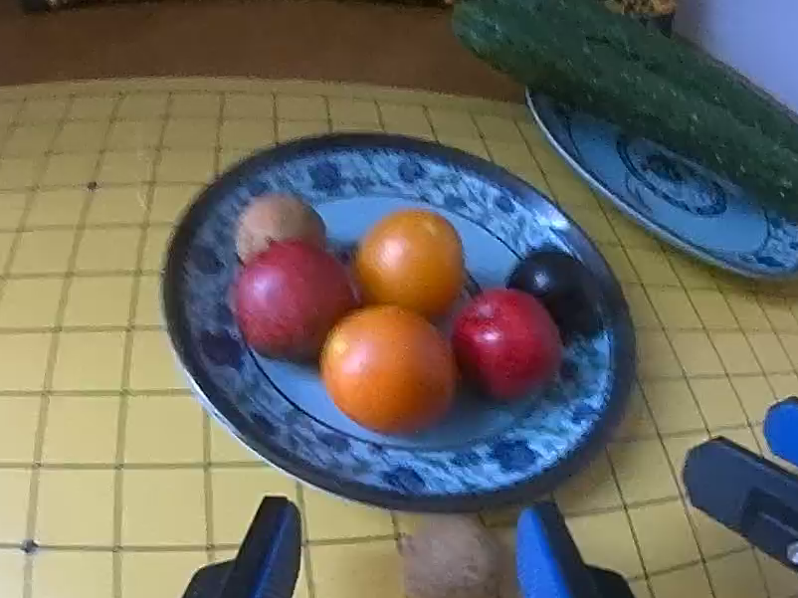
**Question:** If you crop this photo a little at a time from the top edge, which of the orange fruit at pixel column 388, row 367 or the brown speckled fruit at pixel column 272, row 219 gets cut off first?
A) the brown speckled fruit B) the orange fruit
**Answer:** A) the brown speckled fruit

**Question:** Where would you grab the brown speckled fruit at pixel column 272, row 219, its left or right side, to pull it in toward the middle of the image?
A) left B) right
**Answer:** B) right

